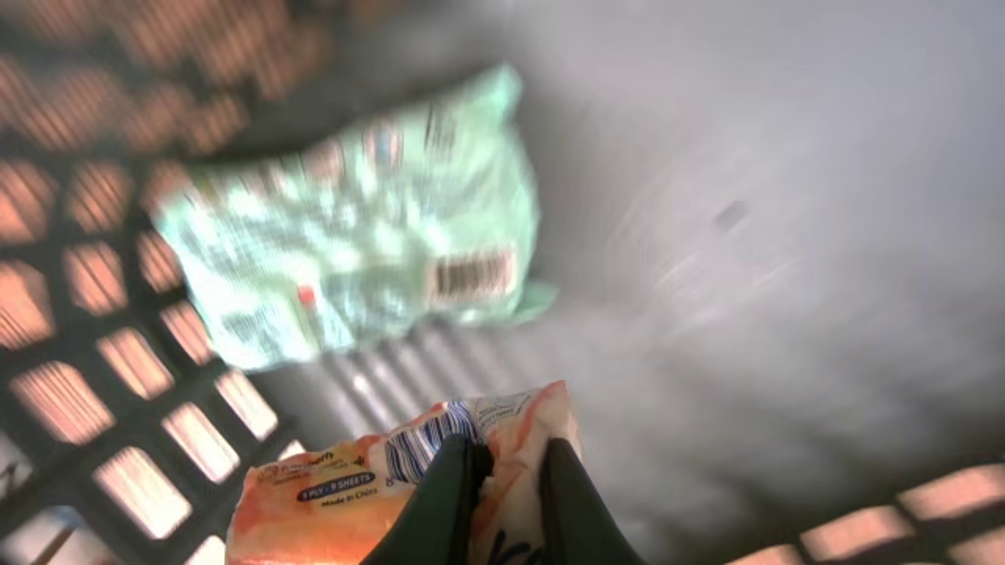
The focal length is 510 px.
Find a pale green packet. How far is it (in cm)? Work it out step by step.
Pixel: (361, 236)
Endpoints: (331, 137), (400, 331)
Apparent size = sqrt((400 - 331)^2 + (331 - 137)^2) = 206 px
Real size ≈ 6.3 cm
Depth = focal length * real size / apparent size = 510 * 6.3 / 206 = 15.6 cm
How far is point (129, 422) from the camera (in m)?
0.14
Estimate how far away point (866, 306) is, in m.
0.18
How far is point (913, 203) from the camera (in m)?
0.17
